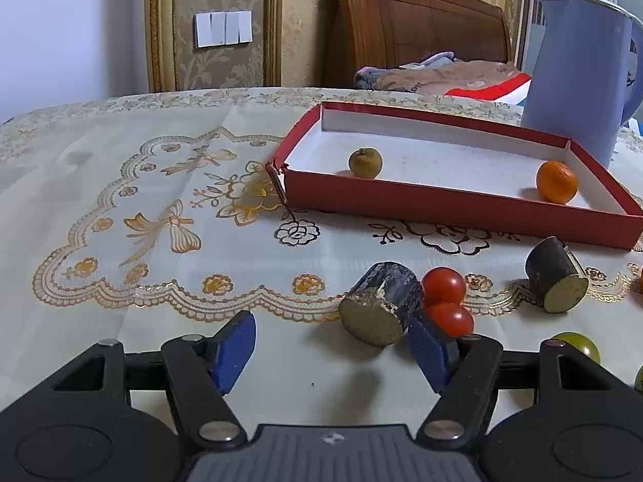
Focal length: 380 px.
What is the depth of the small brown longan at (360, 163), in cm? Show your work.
Physical span ≈ 3.0 cm
Edge pixels: (348, 163), (382, 163)
Span in the image = 382 − 348 = 34 px
Depth = focal length × physical span ÷ span in the image = 380 × 3.0 ÷ 34 = 33.5 cm
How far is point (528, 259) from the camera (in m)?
0.22
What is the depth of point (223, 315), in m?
0.20
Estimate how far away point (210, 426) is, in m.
0.06
